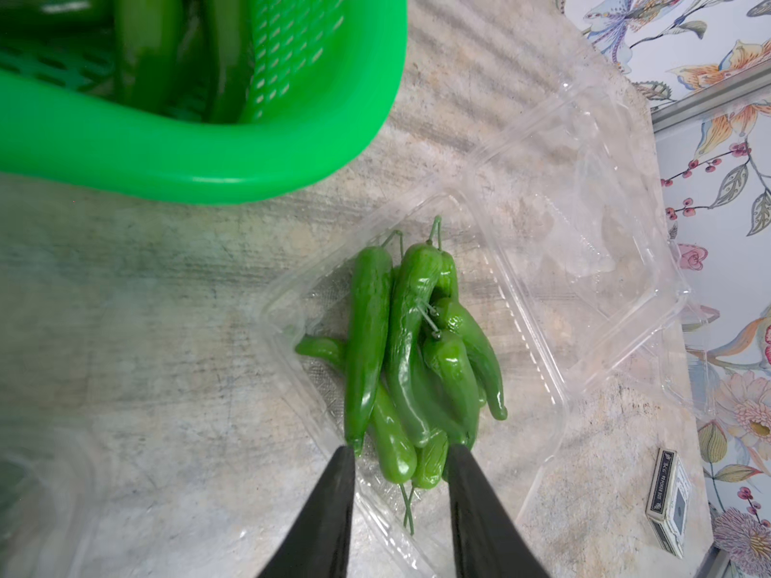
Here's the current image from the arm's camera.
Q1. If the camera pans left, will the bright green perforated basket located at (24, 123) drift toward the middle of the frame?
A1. Yes

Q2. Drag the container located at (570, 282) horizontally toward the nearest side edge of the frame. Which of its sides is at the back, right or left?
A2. Left

